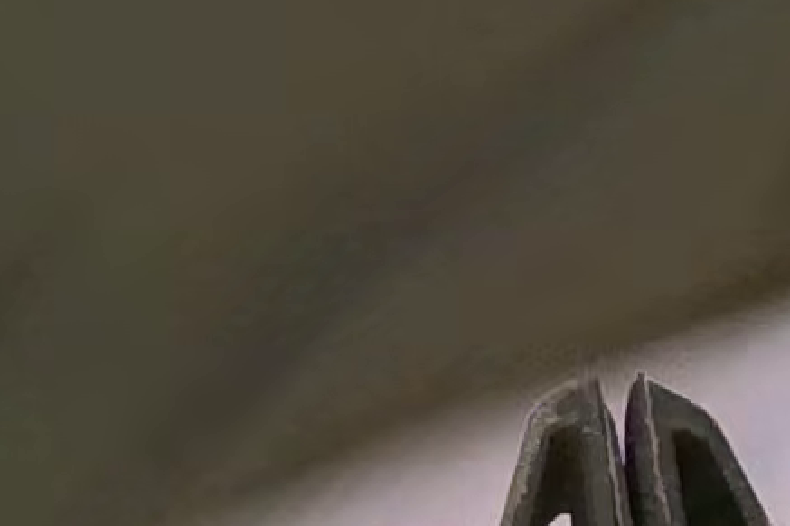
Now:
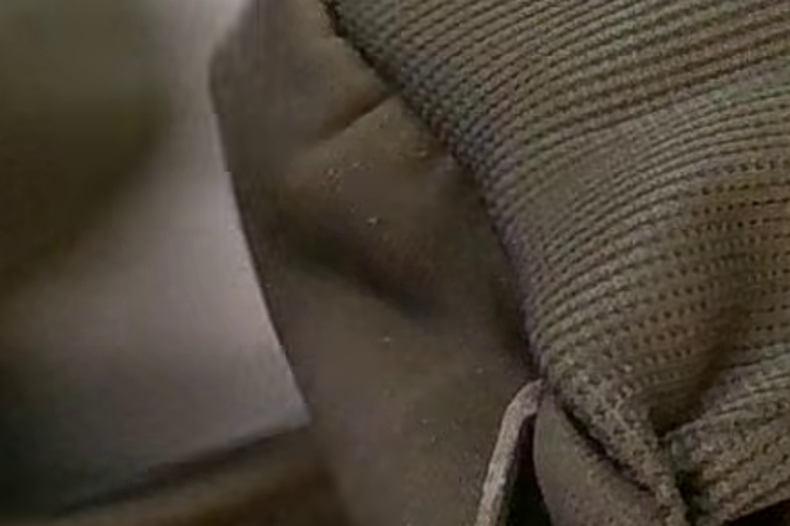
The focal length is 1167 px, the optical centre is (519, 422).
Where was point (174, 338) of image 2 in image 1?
out of view
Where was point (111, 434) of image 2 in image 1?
out of view
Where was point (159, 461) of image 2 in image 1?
out of view
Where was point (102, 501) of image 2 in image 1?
out of view
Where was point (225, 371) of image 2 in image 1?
out of view
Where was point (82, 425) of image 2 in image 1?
out of view
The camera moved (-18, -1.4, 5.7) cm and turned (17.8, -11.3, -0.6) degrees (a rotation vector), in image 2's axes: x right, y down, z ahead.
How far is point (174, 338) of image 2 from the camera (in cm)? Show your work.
Same point in image 1: out of view, so can't triangulate
Estimated depth ~ 30.9 cm
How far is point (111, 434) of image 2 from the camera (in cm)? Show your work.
Same point in image 1: out of view, so can't triangulate
Estimated depth ~ 30.8 cm
